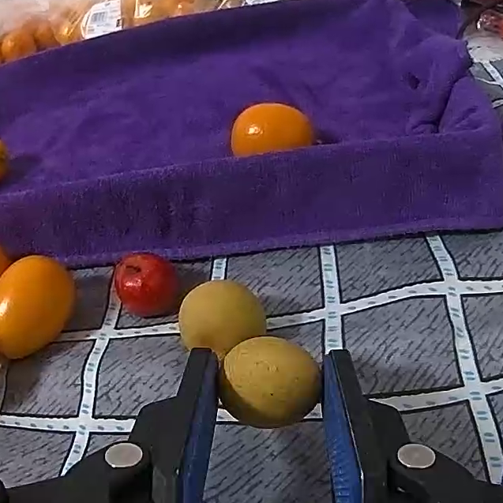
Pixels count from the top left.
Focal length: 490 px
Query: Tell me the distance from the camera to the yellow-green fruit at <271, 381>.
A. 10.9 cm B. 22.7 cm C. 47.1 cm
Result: A.
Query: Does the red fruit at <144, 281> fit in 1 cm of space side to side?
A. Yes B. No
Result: B.
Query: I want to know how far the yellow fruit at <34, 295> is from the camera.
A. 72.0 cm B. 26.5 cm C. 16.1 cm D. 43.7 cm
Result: C.
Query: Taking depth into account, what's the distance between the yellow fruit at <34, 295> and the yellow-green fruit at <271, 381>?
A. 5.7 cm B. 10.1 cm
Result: B.
